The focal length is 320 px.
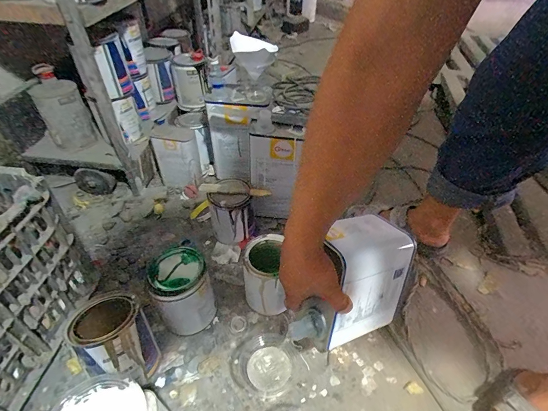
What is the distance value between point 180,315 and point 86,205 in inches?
18.57

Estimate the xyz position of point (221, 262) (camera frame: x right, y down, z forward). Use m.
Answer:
(-0.121, 0.134, 0.766)

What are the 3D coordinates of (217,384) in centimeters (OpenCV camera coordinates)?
(-9.7, 31.3, 57.2)

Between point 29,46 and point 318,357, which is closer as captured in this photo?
point 318,357

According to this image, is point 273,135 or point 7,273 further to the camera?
point 273,135

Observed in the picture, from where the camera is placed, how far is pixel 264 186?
78.9 cm

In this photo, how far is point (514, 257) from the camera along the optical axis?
783 millimetres

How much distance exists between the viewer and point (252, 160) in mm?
737

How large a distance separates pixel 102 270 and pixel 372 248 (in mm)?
598

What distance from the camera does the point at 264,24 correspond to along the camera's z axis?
1982mm

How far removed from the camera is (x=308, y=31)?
6.890ft

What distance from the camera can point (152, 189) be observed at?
94.4 centimetres

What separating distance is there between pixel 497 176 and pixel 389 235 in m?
0.29

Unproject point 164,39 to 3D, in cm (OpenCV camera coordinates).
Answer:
(-37.0, -56.8, 112.4)

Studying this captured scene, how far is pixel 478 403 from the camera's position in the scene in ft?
1.78

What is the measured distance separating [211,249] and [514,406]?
64.0 cm

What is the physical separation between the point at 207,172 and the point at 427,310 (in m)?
0.71

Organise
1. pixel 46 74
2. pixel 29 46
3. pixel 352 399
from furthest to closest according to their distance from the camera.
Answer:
pixel 46 74 → pixel 29 46 → pixel 352 399

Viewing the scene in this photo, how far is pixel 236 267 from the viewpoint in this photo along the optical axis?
0.76m

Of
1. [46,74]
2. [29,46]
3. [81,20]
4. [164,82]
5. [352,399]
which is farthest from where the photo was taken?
[164,82]

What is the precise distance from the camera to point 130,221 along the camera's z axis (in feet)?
2.87

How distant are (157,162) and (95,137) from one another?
0.17 meters
